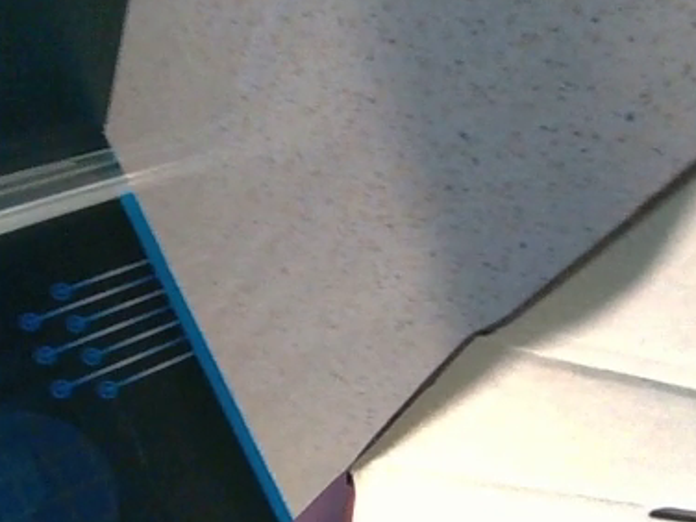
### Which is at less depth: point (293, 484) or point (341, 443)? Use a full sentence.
Between point (293, 484) and point (341, 443), the lens is nearest to point (341, 443).

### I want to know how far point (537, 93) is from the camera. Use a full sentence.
The camera depth at point (537, 93) is 273 mm.

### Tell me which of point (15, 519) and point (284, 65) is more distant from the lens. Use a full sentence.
Of point (15, 519) and point (284, 65), the camera is farther from point (15, 519).

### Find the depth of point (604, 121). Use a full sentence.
The estimated depth of point (604, 121) from the camera is 253 mm.

